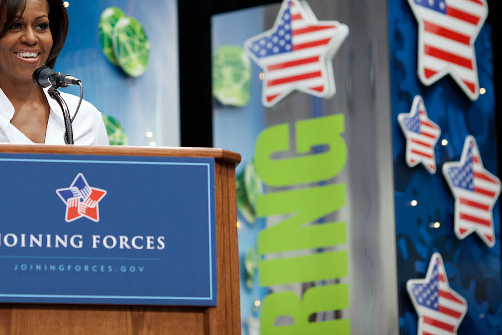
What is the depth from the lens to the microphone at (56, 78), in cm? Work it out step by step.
Edge pixels: (36, 69), (78, 85)
True span parallel to the image plane ≈ 9.2 cm
Apparent span = √((78 - 36)² + (85 - 69)²) = 45 px
Focal length ≈ 2210 px
Distance from the camera = focal length × true span / apparent span = 2210 × 9.2 / 45 = 451.8 cm
